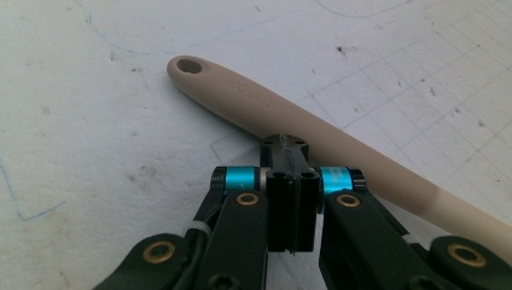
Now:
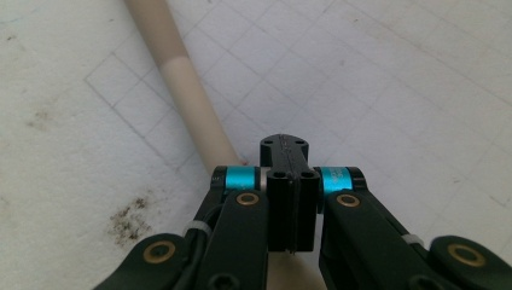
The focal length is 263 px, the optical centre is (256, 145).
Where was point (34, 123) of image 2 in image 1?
[136, 178]
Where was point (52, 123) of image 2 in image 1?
[159, 186]
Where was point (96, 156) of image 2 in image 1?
hidden
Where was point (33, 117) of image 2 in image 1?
[137, 170]
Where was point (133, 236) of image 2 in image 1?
out of view
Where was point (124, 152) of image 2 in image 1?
hidden
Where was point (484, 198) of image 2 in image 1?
out of view
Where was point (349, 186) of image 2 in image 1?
on the gripper
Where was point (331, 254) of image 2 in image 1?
on the gripper
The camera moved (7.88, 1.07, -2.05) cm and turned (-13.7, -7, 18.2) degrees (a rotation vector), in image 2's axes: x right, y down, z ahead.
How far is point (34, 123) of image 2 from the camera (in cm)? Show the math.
Same point in image 1: (136, 178)
Lens distortion: small
Corrected for the turn = (136, 178) rotated by (13.7, 7, -18.2) degrees = (180, 145)
Shift in x = 180 - 34 = 146 px
Pixels from centre = 180 - 256 = -76 px
Depth = (focal length * move right - pixels from centre * move ahead) / shift = (263 * 7.88 - (-76) * (-2.05)) / 146 = (2072.44 - 155.8) / 146 = 1916.64 / 146 = 13.1 cm
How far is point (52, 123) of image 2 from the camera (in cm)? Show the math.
Same point in image 1: (159, 186)
Lens distortion: small
Corrected for the turn = (159, 186) rotated by (13.7, 7, -18.2) degrees = (202, 145)
Shift in x = 202 - 52 = 150 px
Pixels from centre = 202 - 256 = -54 px
Depth = (focal length * move right - pixels from centre * move ahead) / shift = (263 * 7.88 - (-54) * (-2.05)) / 150 = (2072.44 - 110.7) / 150 = 1961.74 / 150 = 13.1 cm
